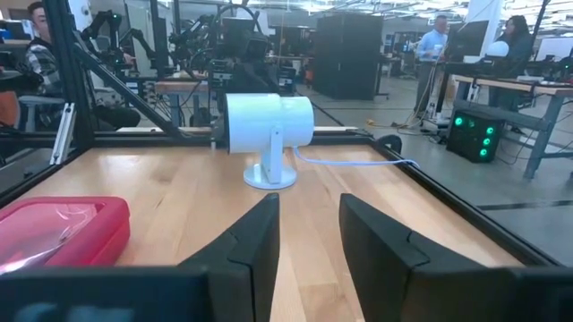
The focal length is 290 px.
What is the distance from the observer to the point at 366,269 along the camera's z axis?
8.4 centimetres

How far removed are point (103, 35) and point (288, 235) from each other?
2422mm

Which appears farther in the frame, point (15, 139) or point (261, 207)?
point (15, 139)

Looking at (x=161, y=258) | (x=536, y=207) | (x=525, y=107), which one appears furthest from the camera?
(x=525, y=107)

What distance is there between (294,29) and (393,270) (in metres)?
5.12

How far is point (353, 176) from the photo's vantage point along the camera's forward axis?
59.6 cm

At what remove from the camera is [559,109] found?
8.673 feet

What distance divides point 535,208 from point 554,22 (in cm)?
230.4

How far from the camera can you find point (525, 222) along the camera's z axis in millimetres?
2091

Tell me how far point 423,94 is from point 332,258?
4327mm

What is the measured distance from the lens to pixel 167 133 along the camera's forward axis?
71.9 cm

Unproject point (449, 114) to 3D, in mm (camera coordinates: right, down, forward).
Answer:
(2192, -624, 3880)

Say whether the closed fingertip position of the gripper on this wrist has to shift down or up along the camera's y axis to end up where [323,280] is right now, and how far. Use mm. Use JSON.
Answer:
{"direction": "down", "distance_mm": 113}

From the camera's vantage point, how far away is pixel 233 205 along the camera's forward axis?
47.1 centimetres

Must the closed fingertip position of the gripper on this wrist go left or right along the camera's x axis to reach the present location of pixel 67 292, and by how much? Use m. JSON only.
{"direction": "left", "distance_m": 0.037}

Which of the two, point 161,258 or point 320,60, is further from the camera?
point 320,60

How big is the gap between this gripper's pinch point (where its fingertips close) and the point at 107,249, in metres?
0.30

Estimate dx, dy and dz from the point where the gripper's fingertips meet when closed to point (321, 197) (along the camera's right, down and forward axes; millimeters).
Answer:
(52, 43, 397)

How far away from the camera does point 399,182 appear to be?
577 mm

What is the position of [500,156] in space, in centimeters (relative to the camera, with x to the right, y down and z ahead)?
(240.9, -5.2, 324.1)

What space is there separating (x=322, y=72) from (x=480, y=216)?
475.9 cm

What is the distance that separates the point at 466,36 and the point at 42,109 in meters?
4.34

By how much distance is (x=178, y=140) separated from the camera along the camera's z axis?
2.375ft

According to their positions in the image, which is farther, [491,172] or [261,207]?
[491,172]

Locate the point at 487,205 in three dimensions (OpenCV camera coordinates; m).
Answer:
(1.589, 0.344, 2.282)

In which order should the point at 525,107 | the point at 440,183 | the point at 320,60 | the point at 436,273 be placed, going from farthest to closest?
the point at 320,60 > the point at 525,107 > the point at 440,183 > the point at 436,273

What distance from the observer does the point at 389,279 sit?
0.233 feet
